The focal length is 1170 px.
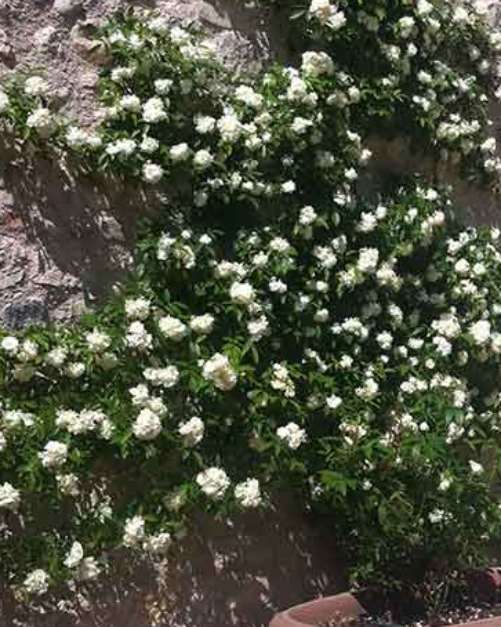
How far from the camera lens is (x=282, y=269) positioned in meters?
3.48

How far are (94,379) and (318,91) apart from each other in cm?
119

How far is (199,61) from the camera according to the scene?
3486 mm

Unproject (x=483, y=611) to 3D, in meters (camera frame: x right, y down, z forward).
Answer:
(0.72, 0.92, 3.55)

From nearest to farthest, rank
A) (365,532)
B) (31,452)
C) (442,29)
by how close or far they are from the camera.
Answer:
(31,452) → (365,532) → (442,29)

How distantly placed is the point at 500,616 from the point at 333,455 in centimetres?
67

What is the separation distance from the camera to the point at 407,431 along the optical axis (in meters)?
3.64

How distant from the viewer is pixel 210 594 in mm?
3489

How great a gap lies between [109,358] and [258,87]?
40.9 inches

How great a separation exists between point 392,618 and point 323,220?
124cm

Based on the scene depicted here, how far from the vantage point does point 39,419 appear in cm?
305

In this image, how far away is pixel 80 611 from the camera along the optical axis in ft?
10.5

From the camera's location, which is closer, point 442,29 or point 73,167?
point 73,167

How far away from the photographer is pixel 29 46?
3.24m

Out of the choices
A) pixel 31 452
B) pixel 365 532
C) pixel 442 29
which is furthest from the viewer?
pixel 442 29

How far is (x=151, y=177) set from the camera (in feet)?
10.8

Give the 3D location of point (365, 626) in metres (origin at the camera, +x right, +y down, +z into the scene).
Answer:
(0.34, 0.94, 3.47)

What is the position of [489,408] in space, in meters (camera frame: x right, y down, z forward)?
(0.87, 0.35, 4.23)

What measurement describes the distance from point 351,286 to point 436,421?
0.51m

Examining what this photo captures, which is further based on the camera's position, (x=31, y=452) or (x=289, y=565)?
(x=289, y=565)

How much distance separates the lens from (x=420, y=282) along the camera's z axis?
13.2ft

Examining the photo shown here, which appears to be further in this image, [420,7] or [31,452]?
[420,7]

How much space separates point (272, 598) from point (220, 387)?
2.68 ft
